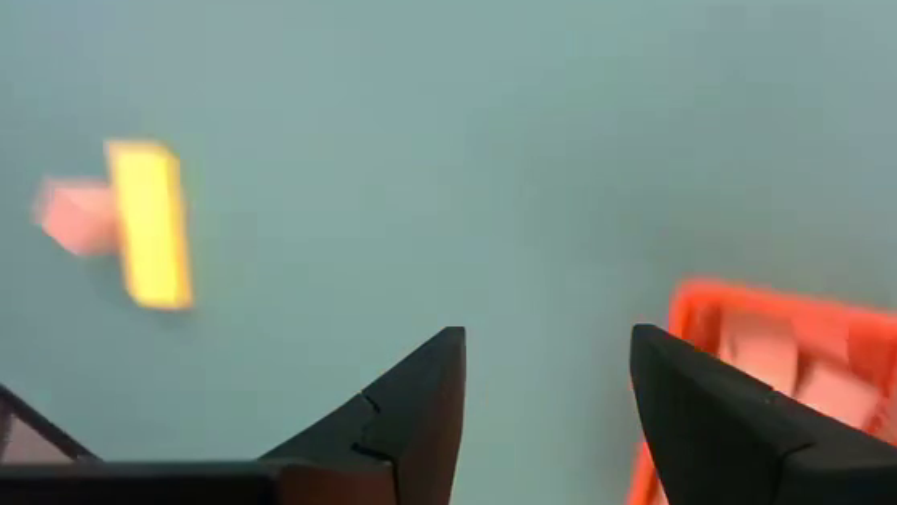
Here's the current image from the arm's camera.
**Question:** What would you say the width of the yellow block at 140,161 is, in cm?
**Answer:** It measures about 3.5 cm.

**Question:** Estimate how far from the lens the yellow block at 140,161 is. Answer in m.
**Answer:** Roughly 0.292 m.

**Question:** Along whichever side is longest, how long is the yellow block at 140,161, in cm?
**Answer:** Estimated 9.6 cm.

